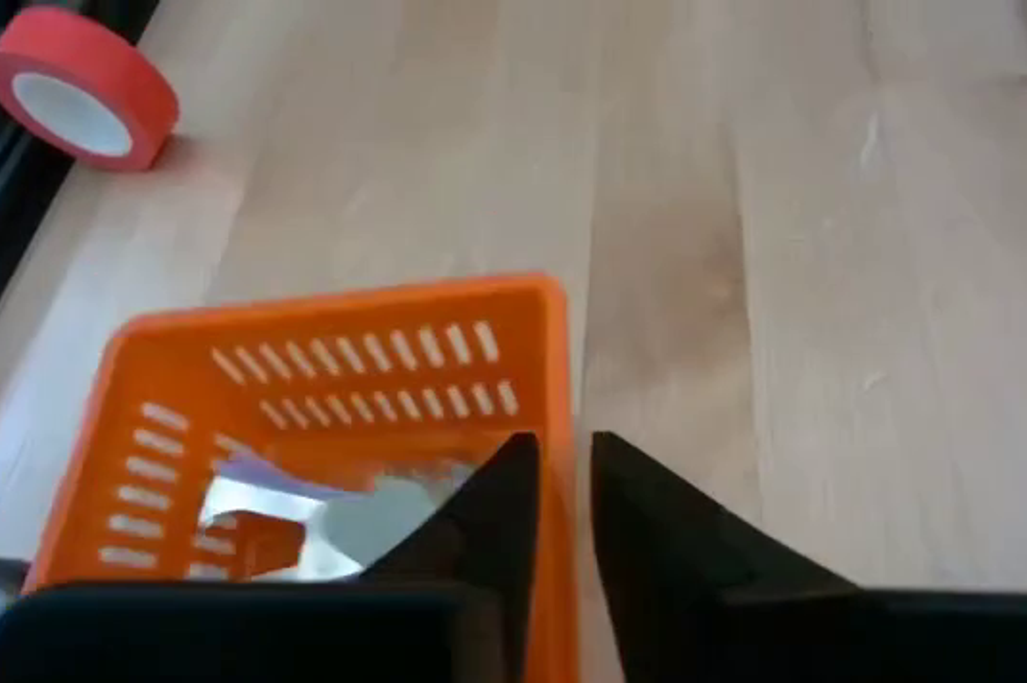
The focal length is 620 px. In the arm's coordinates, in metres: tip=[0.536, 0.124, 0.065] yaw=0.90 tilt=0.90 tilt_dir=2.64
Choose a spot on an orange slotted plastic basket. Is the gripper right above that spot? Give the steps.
Orange slotted plastic basket: at (346, 375)
Spot straight below the gripper: (564, 471)
Offset right in the picture ≈ -0.057 m
Offset up in the picture ≈ 0.038 m
Picture right, in the arm's axes = (cos(yaw), sin(yaw)) = (cos(0.90), sin(0.90)) = (0.622, 0.783)
Picture up, in the arm's axes = (-sin(yaw), cos(yaw)) = (-0.783, 0.622)
Move = offset right * picture right + offset up * picture up = -0.057 * (0.622, 0.783) + 0.038 * (-0.783, 0.622) = (-0.065, -0.021) m
Goal = tip + move = (0.536, 0.124) + (-0.065, -0.021) = (0.471, 0.103) m
Distance to move = sqrt((-0.065)^2 + (-0.021)^2) = 0.068 m
Lined up (within 0.02 m)? 0.068 >= 0.02, so no
